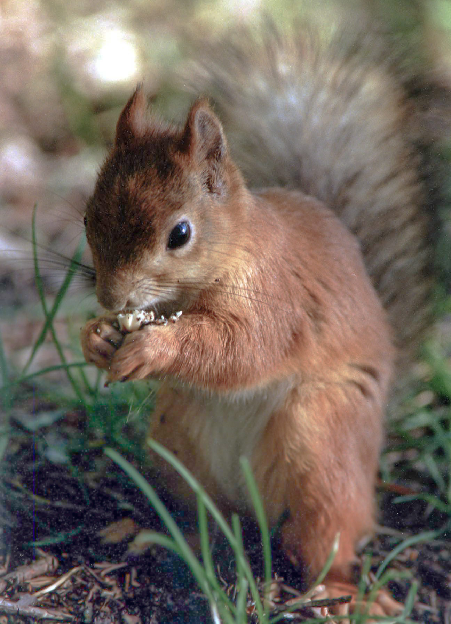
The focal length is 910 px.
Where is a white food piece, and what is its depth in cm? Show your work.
Position in the image: (134, 320)
Edges: (118, 322), (154, 316)
Apparent size = sqrt((154 - 118)^2 + (322 - 316)^2) = 36 px
Real size ≈ 1.3 cm
Depth = focal length * real size / apparent size = 910 * 1.3 / 36 = 32.9 cm
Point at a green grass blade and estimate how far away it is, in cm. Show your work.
Position in the image: (55, 304)
Edges: (35, 204), (87, 408)
Apparent size = sqrt((87 - 35)^2 + (408 - 204)^2) = 211 px
Real size ≈ 8.5 cm
Depth = focal length * real size / apparent size = 910 * 8.5 / 211 = 36.7 cm
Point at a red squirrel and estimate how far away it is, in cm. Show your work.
Position in the image: (269, 285)
Edges: (256, 54), (313, 578)
Apparent size = sqrt((313 - 256)^2 + (578 - 54)^2) = 527 px
Real size ≈ 19.9 cm
Depth = focal length * real size / apparent size = 910 * 19.9 / 527 = 34.4 cm
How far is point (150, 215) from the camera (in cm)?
28.6
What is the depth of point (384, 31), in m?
0.38
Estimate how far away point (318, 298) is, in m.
0.34
